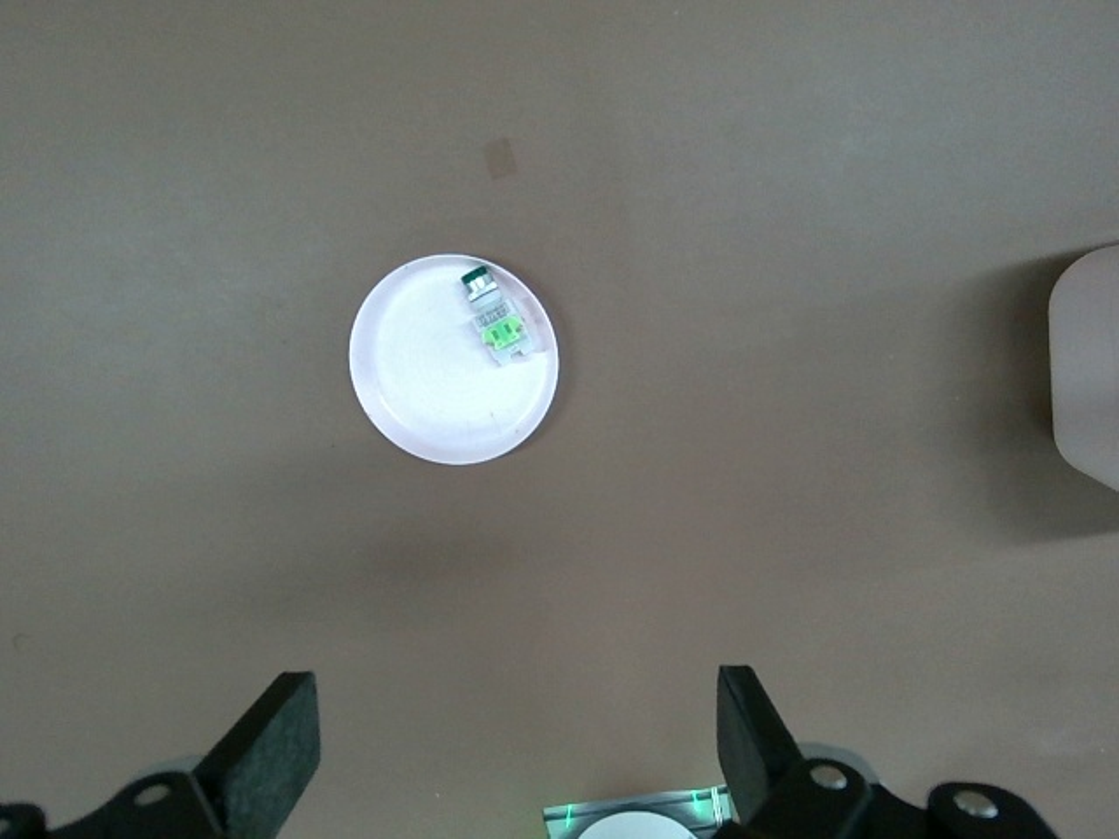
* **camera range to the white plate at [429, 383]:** 62cm
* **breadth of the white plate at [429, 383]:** 19cm
